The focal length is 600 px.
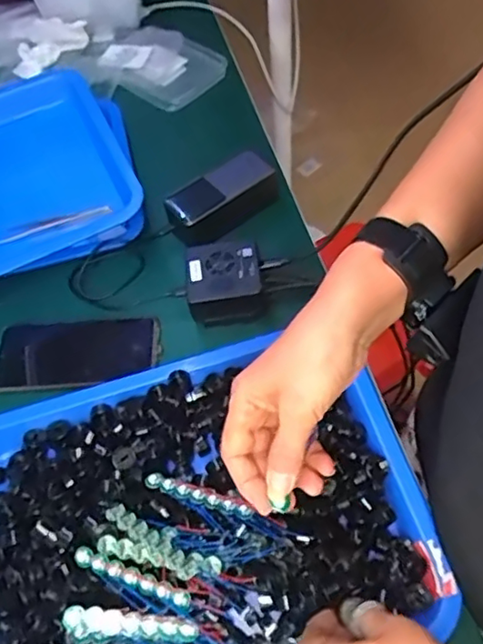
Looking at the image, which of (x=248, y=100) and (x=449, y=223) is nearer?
(x=449, y=223)

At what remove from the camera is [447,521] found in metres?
0.449

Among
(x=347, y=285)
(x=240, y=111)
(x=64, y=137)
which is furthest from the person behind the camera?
(x=240, y=111)

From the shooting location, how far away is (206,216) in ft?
2.200

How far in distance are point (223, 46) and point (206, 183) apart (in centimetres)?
29.3

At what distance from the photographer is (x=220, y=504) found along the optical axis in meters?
0.496

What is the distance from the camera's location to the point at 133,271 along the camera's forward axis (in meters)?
0.707

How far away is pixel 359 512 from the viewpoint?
1.648 ft

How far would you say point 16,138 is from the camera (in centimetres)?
73.2

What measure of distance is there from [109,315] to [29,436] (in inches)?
6.08

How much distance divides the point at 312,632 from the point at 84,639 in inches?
6.60

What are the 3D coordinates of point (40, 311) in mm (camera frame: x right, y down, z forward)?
(-215, -11, 670)

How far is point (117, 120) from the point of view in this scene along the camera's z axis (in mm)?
787

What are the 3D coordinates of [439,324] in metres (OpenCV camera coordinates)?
(0.127, 0.002, 0.379)

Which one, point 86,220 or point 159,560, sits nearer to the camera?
point 159,560

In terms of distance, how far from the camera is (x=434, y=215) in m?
0.375

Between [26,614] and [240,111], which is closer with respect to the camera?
[26,614]

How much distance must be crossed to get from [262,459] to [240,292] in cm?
23.7

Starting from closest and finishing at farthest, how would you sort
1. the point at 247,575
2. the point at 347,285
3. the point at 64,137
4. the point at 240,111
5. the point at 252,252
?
1. the point at 347,285
2. the point at 247,575
3. the point at 252,252
4. the point at 64,137
5. the point at 240,111

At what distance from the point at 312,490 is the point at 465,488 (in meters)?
0.097

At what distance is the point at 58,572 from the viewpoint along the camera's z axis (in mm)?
481

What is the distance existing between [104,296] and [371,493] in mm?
356

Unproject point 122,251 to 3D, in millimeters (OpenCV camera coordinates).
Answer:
(-133, -79, 695)
